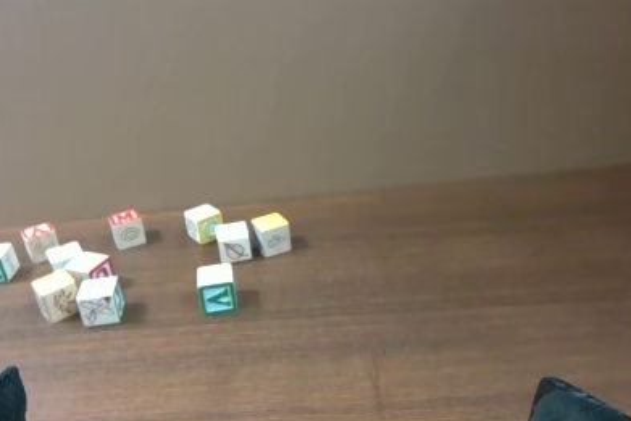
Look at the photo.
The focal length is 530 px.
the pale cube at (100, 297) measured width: 36 mm
